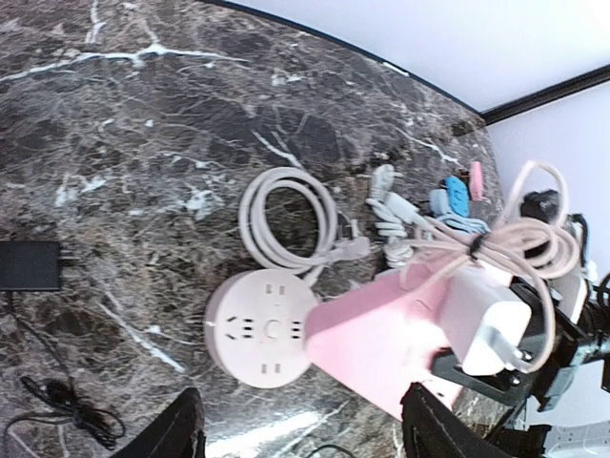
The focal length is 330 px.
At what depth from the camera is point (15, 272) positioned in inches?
6.31

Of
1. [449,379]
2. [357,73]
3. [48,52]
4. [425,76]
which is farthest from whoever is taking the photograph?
[425,76]

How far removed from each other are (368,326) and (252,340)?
0.358ft

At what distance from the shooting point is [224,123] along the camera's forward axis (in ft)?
0.977

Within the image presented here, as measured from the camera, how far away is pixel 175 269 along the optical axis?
25.2 centimetres

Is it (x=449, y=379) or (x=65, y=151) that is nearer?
(x=449, y=379)

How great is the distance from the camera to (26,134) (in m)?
0.192

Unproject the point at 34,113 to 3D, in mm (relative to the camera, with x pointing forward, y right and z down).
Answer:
(197, -216, -96)

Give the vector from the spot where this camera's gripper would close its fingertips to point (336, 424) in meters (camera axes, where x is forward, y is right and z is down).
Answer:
(0.218, 0.041, 0.156)

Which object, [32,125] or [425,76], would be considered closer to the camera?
[32,125]

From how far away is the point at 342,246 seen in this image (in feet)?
1.053

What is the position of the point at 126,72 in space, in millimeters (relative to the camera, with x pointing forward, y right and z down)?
(247, -156, -144)

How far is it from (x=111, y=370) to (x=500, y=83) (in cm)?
83.1

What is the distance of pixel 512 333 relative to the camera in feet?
0.419

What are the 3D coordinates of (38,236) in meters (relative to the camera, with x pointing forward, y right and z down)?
(0.192, -0.194, 0.005)

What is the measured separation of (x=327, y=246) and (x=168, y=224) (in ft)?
0.500

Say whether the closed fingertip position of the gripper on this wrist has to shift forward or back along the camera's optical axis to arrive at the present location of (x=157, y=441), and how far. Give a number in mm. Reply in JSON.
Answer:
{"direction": "back", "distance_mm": 33}

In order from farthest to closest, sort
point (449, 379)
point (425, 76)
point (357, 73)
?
point (425, 76) → point (357, 73) → point (449, 379)

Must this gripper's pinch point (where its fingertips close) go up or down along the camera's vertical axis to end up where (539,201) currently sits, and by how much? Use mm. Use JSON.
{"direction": "up", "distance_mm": 71}

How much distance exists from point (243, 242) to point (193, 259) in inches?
1.90

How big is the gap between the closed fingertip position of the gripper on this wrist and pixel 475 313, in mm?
92

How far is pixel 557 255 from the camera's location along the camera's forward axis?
0.105 meters

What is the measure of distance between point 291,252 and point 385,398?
6.07 inches

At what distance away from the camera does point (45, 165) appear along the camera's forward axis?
0.201 meters

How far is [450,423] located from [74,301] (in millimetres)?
245

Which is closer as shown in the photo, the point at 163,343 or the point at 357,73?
the point at 163,343

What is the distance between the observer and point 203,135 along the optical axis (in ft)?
0.931
